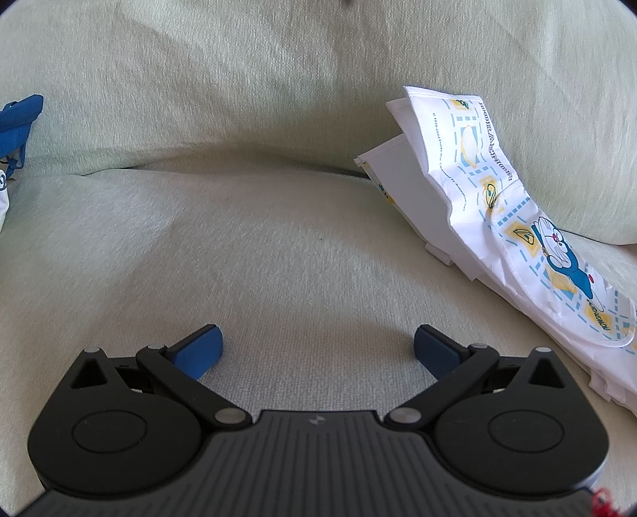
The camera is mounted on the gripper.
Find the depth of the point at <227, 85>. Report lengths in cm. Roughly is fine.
21 centimeters
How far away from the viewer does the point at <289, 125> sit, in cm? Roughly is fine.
25 centimeters
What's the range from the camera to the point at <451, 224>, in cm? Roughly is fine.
16 centimeters
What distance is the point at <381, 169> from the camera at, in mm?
205 millimeters
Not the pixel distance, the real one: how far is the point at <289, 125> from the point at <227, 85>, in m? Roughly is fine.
0.09 meters
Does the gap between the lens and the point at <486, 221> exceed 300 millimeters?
no
